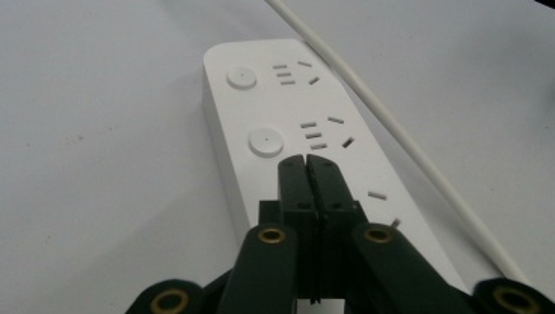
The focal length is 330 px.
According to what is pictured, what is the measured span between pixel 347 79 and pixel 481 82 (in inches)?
5.15

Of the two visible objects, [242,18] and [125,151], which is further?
[242,18]

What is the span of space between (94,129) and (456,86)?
0.23 metres

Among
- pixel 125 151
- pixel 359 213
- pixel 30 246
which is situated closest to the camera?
pixel 359 213

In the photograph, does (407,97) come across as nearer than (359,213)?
No

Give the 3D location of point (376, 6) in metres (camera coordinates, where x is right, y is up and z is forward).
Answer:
(0.086, 0.131, 0.290)

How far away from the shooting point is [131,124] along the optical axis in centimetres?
17.5

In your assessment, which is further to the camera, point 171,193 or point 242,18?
point 242,18

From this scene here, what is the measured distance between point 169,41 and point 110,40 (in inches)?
1.48

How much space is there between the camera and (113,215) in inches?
5.61

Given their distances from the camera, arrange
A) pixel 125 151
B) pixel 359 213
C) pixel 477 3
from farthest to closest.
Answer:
pixel 477 3
pixel 125 151
pixel 359 213

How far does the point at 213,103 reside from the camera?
15.4 centimetres

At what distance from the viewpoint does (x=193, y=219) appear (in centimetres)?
14.7

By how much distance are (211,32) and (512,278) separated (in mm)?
228

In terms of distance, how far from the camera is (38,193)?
0.471 ft

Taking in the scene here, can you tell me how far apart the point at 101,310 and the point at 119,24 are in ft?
0.62

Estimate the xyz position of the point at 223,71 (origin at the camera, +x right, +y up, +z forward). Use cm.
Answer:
(-2.7, 4.3, 16.5)

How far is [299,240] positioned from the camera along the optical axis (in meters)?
0.08

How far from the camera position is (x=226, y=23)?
0.800 feet

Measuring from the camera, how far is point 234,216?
143 millimetres

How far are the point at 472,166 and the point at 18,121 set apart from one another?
249 mm

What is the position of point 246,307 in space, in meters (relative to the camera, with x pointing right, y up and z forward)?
(-0.005, -0.025, 0.053)

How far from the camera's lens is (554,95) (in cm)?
24.4
